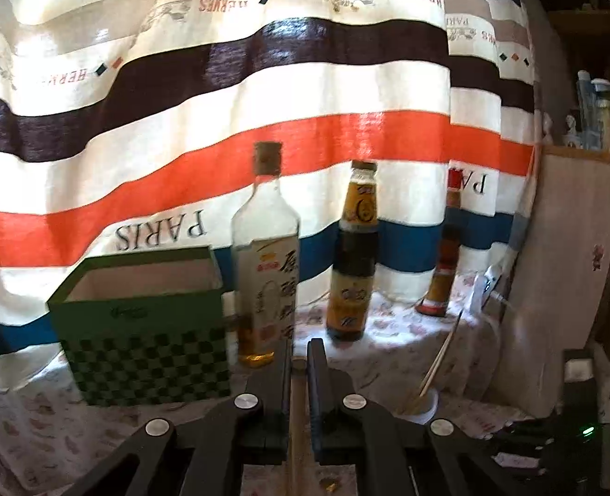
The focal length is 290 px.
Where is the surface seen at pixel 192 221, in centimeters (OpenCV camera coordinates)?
(-13.1, -3.2, 31.6)

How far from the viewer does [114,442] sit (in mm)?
241

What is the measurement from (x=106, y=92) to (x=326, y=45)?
25.9 centimetres

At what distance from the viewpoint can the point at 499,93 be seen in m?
0.354

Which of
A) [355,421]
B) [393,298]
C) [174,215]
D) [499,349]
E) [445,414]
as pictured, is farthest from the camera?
[499,349]

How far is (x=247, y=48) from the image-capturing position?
26.6 cm

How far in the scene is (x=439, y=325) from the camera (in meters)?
0.431

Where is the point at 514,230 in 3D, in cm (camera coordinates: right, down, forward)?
(39.2, -4.2, 43.0)

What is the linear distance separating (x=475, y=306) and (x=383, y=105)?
39.3cm

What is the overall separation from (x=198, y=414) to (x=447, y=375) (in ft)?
1.458

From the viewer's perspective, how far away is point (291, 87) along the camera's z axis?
28.0 cm

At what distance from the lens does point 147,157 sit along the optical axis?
25.8 centimetres

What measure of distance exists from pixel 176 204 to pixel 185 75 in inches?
6.04

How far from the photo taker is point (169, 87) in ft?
0.772

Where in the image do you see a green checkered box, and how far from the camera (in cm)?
(143, 325), 21.4 cm

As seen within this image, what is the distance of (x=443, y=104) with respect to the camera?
293 millimetres

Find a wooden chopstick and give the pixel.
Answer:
[295,450]

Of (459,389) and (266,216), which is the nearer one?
(266,216)

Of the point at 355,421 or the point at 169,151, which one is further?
the point at 169,151
